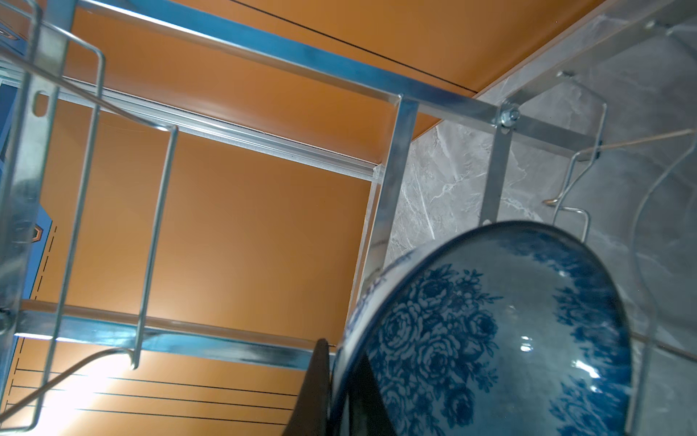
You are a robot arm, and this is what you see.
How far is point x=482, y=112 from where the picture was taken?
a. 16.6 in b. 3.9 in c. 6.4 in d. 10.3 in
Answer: c
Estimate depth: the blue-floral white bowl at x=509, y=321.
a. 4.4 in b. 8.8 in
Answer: a
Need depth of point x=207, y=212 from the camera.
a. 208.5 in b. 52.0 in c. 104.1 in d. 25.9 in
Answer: d
